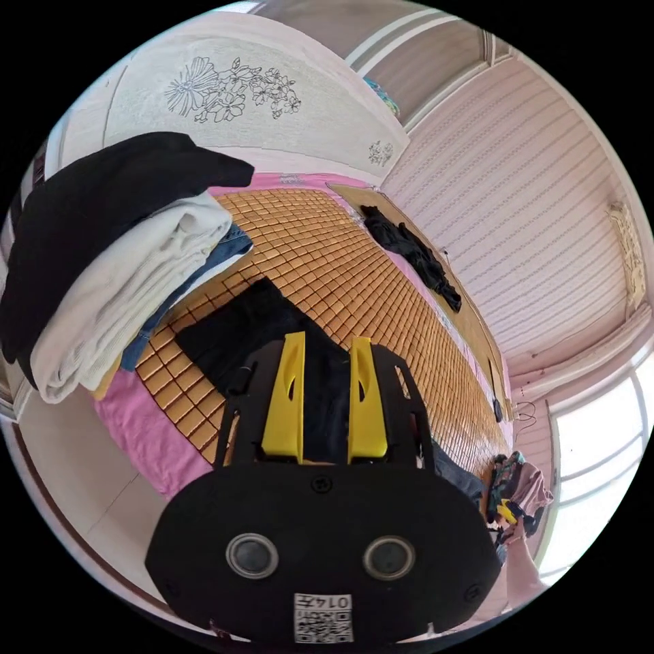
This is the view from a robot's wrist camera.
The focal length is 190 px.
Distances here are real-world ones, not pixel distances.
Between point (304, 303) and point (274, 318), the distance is 91 mm.
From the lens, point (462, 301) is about 1313 mm away.
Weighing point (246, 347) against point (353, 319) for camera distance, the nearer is point (246, 347).
